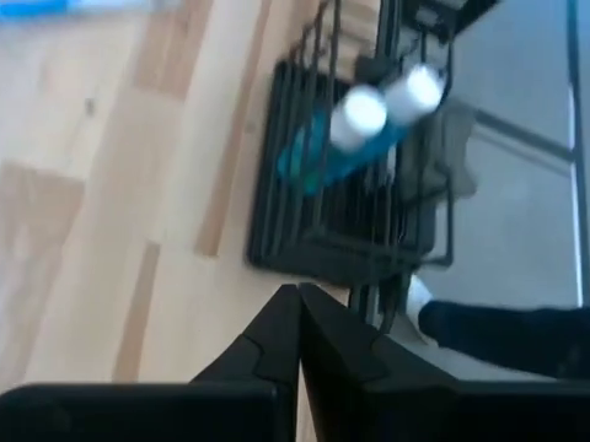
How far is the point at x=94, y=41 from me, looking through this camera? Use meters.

around 0.251 m

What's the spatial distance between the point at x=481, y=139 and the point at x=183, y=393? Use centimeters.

around 176.9 cm

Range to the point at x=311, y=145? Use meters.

around 0.216 m

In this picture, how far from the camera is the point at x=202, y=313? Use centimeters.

around 23.8 cm

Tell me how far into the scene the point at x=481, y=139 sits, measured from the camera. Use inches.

around 63.4 in

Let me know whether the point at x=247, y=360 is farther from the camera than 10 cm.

no

